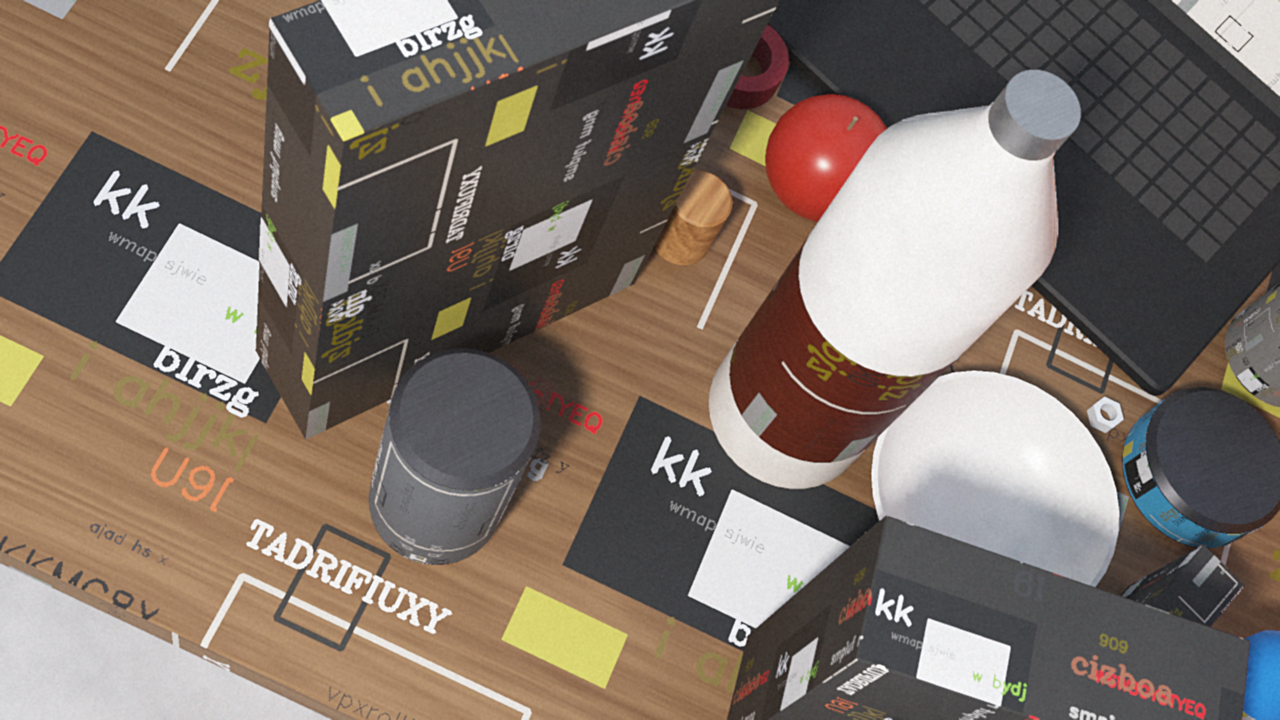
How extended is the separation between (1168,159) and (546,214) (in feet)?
1.491

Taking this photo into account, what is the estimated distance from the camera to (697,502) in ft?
2.817

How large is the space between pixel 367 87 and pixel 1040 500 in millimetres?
481

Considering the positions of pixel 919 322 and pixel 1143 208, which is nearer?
pixel 919 322

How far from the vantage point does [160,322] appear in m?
0.831

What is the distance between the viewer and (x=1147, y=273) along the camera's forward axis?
38.07 inches

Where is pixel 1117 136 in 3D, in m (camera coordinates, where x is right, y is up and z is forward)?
(0.288, 0.135, 1.001)

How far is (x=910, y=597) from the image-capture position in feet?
2.126

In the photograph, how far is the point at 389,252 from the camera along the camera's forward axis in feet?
2.205

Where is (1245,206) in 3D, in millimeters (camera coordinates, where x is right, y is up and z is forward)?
(366, 93, 1002)

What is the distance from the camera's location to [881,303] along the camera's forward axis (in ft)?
2.259

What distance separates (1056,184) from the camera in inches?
38.49

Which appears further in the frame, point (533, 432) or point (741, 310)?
point (741, 310)

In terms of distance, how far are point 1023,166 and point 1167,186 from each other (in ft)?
1.340

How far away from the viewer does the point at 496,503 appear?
74.4 centimetres

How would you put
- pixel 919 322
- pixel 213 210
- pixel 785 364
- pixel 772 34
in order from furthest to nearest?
pixel 772 34 > pixel 213 210 > pixel 785 364 > pixel 919 322

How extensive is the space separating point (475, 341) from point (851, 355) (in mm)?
205
